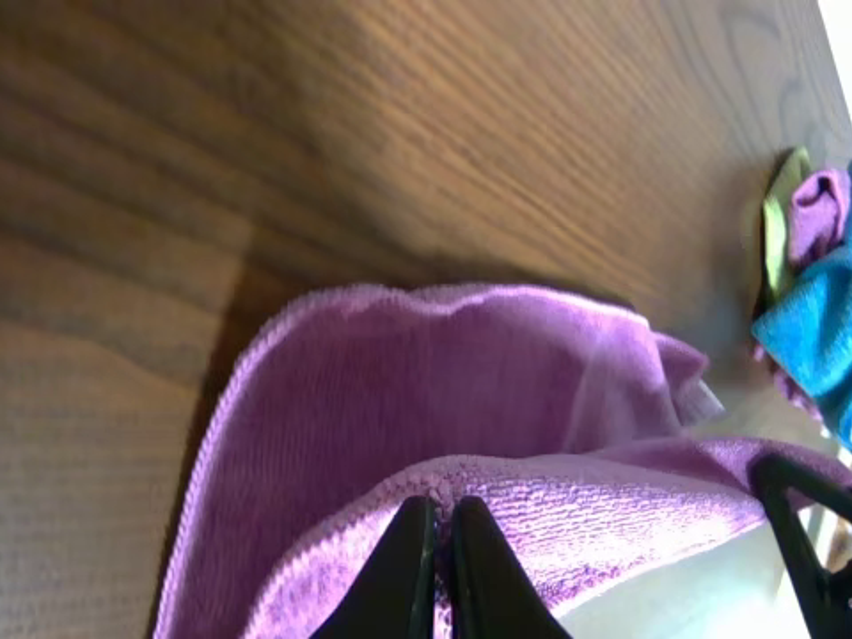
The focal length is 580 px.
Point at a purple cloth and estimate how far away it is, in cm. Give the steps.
Position in the image: (820, 197)
Edges: (819, 171), (819, 258)
Size in the image = 258 - 171 = 87 px
Physical size ≈ 6.5 cm
Distance from the camera = focal length · physical size / size in the image = 580 · 6.5 / 87 = 43.3 cm
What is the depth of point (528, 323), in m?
0.23
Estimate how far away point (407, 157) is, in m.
0.17
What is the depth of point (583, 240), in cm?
25.5
